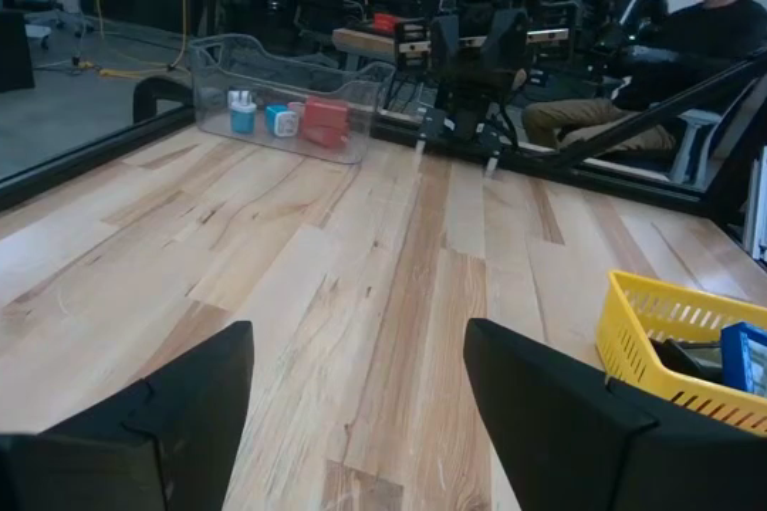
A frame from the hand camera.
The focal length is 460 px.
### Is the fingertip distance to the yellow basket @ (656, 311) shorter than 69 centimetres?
Yes.

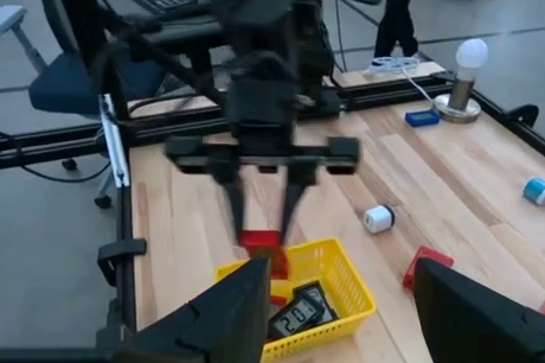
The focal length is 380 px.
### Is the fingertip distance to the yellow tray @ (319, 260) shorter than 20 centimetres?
No.

